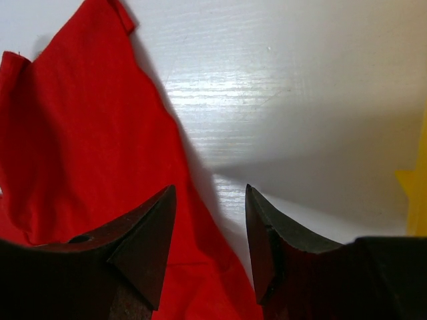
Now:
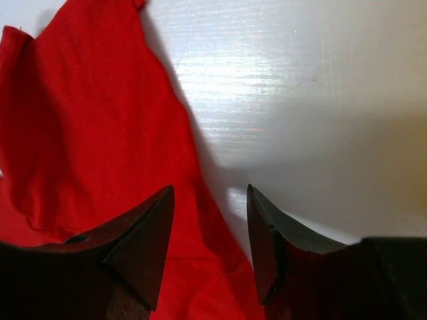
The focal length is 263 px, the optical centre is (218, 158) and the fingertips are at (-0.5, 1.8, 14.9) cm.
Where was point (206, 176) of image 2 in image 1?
[197, 183]
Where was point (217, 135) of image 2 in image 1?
[205, 144]
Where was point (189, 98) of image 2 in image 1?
[177, 111]
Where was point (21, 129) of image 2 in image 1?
[19, 147]
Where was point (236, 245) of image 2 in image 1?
[227, 246]
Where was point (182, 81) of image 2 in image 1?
[171, 95]
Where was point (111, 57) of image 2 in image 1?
[104, 76]
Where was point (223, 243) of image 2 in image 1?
[214, 245]
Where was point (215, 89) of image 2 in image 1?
[201, 101]
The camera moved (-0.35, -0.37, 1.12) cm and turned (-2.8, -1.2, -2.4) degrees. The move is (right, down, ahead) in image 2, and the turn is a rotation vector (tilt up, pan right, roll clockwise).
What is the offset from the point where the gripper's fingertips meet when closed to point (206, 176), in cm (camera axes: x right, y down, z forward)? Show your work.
Same point in image 1: (197, 183)
Lens distortion: small
Corrected for the turn = (197, 183) rotated by (2.8, 1.2, 2.4) degrees = (202, 169)
Parallax in y = 169 - 176 = -7 px, too small to triangulate
Depth ≈ 15.9 cm
Right of the camera = (x - centre x) * depth / focal length = (206 - 218) * 15.9 / 263 = -0.7 cm
Down from the camera = (y - centre y) * depth / focal length = (176 - 158) * 15.9 / 263 = 1.1 cm
Offset = (right, down, depth) - fingertips = (-0.7, 1.1, 15.9) - (-0.5, 1.8, 14.9) = (-0.2, -0.7, 1.0) cm
Is that point where the fingertips would close? maybe
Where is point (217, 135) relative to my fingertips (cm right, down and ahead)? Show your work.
Same point in image 1: (205, 144)
Lens distortion: small
Corrected for the turn = (205, 144) rotated by (2.8, 1.2, 2.4) degrees = (211, 131)
Parallax in x = 211 - 217 = -6 px, too small to triangulate
Depth ≈ 14.7 cm
Right of the camera = (x - centre x) * depth / focal length = (217 - 218) * 14.7 / 263 = -0.1 cm
Down from the camera = (y - centre y) * depth / focal length = (135 - 158) * 14.7 / 263 = -1.3 cm
Offset = (right, down, depth) - fingertips = (-0.1, -1.3, 14.7) - (-0.5, 1.8, 14.9) = (0.4, -3.1, -0.2) cm
Is that point where the fingertips would close? no
